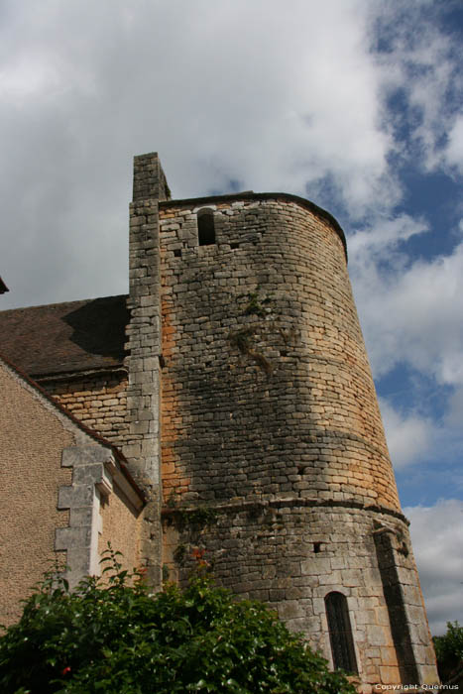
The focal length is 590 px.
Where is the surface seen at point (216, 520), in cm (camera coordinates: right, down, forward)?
(-21, 248, 833)

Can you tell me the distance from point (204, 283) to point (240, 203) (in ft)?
6.42

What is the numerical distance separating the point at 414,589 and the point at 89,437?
5.18m

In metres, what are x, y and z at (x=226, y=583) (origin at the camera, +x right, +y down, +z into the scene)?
(-0.07, 3.20, 7.91)

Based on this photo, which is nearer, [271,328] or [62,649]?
[62,649]

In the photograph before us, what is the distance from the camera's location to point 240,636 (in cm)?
490

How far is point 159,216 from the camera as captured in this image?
11391mm

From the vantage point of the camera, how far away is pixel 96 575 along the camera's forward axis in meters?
6.12

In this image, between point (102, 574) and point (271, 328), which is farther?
point (271, 328)

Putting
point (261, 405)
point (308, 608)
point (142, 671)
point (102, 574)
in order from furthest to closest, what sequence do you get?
point (261, 405) > point (308, 608) > point (102, 574) > point (142, 671)

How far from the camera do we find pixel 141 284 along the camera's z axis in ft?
34.2

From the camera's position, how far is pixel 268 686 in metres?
4.75

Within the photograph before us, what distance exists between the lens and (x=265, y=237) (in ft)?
35.4

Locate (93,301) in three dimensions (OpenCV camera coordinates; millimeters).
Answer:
(-2942, -963, 12492)

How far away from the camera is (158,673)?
4.38 m

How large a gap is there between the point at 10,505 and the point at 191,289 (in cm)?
527

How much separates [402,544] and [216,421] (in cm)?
326

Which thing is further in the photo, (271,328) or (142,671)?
(271,328)

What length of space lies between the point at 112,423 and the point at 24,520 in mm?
2941

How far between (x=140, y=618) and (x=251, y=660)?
100 centimetres

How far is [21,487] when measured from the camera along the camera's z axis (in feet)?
20.9

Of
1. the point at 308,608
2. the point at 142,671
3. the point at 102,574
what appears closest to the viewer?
the point at 142,671

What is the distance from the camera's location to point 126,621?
484 cm
